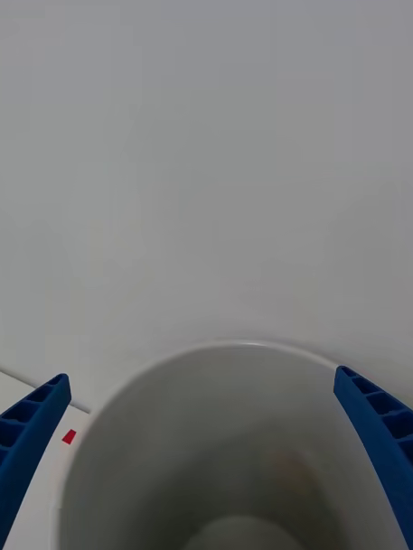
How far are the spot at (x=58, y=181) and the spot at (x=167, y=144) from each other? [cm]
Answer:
12.8 cm.
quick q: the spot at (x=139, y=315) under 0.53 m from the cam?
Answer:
Yes.
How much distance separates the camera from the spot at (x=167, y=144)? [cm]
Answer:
26.4 cm.
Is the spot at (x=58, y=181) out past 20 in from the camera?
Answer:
No.
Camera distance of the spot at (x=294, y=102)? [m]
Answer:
0.215 m.
